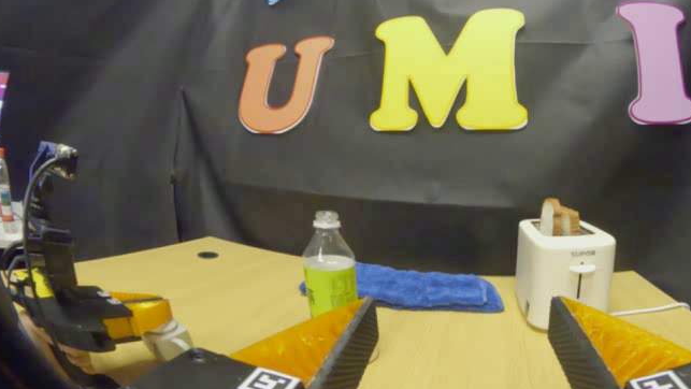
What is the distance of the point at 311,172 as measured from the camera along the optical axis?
906 mm

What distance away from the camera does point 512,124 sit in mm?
613

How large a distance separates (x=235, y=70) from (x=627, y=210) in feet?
4.102

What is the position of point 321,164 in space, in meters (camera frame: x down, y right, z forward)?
(-0.083, -0.062, 0.887)

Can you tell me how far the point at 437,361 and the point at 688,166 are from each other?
592 millimetres

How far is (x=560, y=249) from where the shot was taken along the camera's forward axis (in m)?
0.378

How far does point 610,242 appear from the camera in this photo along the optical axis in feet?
1.158

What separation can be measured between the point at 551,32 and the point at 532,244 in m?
0.505

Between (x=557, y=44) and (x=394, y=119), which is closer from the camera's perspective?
(x=557, y=44)

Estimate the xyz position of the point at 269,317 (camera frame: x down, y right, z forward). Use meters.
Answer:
(0.229, -0.143, 0.539)

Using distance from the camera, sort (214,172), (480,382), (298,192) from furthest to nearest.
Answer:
(214,172)
(298,192)
(480,382)

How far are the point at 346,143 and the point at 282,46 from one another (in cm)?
47.4

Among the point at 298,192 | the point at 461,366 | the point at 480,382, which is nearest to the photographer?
the point at 480,382

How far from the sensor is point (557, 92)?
1.811ft

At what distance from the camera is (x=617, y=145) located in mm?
486

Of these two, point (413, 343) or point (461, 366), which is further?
point (413, 343)

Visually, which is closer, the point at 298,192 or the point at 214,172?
the point at 298,192

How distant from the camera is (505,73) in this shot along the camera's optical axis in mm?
614

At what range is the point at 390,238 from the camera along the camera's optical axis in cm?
78.5

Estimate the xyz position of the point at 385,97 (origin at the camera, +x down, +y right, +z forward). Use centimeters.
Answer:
(-25.8, 8.7, 78.6)

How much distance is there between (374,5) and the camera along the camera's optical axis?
0.817 meters

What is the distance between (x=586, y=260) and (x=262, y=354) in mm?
418

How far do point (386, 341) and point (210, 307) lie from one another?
31.9 centimetres
